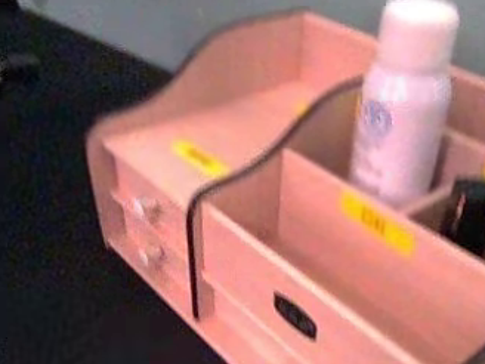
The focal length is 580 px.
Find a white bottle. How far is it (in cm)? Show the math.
Position in the image: (407, 88)
Edges: (362, 90), (448, 106)
Apparent span = √((448 − 362)² + (106 − 90)²) = 87 px
Physical span ≈ 4.2 cm
Depth = focal length × physical span / apparent span = 580 × 4.2 / 87 = 28.0 cm
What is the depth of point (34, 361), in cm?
34.1
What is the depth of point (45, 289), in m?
0.389
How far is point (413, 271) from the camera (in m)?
0.287
